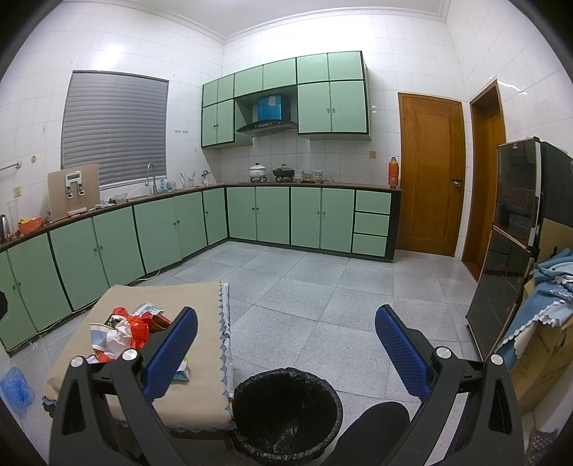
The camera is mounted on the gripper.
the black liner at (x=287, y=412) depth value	64.1 cm
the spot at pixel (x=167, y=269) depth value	216.7 cm
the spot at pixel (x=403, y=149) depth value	226.8 cm
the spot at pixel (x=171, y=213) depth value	208.2 cm
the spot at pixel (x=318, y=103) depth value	210.4 cm
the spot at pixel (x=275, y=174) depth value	269.7 cm
